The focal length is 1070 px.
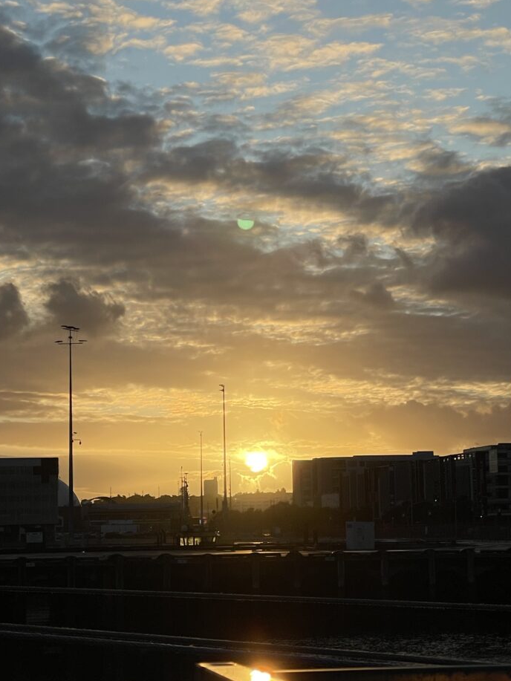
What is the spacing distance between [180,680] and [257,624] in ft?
159

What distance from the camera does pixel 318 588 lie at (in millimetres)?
69558

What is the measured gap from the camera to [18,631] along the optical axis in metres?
13.3

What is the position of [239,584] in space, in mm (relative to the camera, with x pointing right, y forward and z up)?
(-1035, 69434, -15804)

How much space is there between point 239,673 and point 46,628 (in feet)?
28.2

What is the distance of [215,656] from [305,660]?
2.13 m

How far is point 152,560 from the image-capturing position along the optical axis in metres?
67.3

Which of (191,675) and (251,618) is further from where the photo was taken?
(251,618)

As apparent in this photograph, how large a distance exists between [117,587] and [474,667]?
197ft

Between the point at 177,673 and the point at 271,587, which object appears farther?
the point at 271,587

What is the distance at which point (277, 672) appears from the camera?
5417 mm

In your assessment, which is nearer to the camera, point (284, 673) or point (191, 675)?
point (284, 673)

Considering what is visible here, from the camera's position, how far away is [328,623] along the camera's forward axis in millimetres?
61462

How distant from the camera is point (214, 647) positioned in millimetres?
11701

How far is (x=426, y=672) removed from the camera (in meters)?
5.67

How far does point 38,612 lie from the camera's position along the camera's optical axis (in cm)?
6940

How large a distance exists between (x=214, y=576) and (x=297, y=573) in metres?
5.68

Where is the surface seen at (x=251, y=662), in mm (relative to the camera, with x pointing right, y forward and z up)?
(-43, 11302, -3406)

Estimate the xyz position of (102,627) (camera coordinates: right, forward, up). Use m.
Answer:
(-8.42, 58.80, -15.80)

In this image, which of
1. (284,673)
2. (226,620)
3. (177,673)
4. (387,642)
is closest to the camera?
(284,673)

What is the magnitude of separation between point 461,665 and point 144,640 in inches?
323

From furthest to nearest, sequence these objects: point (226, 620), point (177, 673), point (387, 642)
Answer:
1. point (226, 620)
2. point (387, 642)
3. point (177, 673)

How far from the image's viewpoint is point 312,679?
5580 millimetres
